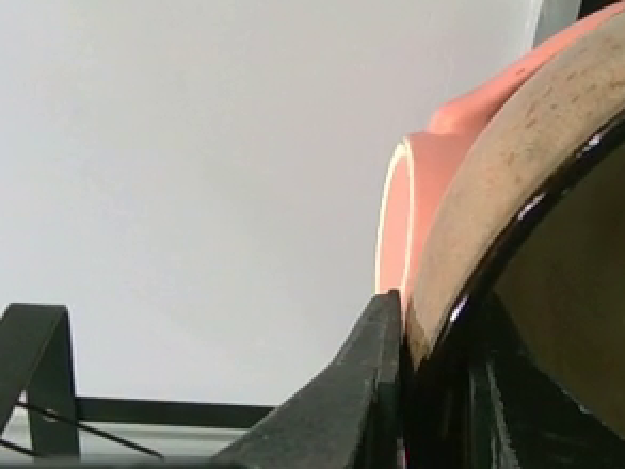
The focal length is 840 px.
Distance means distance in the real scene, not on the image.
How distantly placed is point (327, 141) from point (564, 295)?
18.71 inches

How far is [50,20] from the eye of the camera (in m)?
0.597

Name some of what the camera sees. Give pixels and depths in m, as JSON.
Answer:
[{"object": "pink mug", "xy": [414, 203], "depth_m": 0.205}]

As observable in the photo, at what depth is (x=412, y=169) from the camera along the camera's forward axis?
0.696 feet

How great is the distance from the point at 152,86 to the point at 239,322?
8.38 inches

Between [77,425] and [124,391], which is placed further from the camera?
[124,391]

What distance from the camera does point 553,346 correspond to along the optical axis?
0.168 meters

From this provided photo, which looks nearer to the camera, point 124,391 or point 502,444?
point 502,444

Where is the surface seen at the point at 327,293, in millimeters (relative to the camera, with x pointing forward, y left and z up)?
(703, -14, -48)

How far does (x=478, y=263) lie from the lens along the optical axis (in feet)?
0.354

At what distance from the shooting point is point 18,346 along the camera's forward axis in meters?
0.293

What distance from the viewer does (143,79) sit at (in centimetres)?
61.6

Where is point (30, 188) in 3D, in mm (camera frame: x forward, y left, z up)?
(660, 206, 35)

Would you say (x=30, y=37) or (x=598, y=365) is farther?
(x=30, y=37)

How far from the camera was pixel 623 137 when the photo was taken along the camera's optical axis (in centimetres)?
9.7

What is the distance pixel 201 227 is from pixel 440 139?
0.471m

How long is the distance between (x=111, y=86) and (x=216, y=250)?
15.0cm

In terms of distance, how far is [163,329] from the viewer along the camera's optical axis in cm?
72.3
